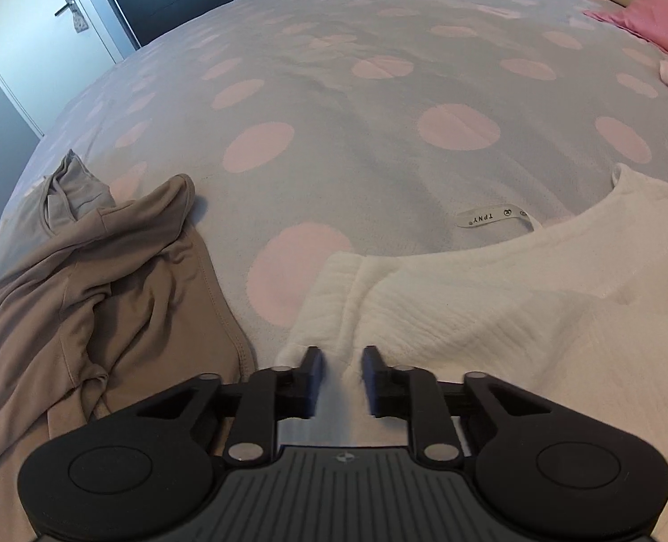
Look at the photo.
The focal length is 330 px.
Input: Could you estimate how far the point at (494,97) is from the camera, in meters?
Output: About 0.271 m
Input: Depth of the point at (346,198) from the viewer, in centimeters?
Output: About 23.4 cm
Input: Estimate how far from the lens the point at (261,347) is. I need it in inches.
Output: About 7.4 in
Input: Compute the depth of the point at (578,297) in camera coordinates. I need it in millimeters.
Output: About 130 mm
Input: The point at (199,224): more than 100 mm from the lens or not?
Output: Yes
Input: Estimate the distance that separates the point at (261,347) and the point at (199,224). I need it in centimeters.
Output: About 12.5 cm
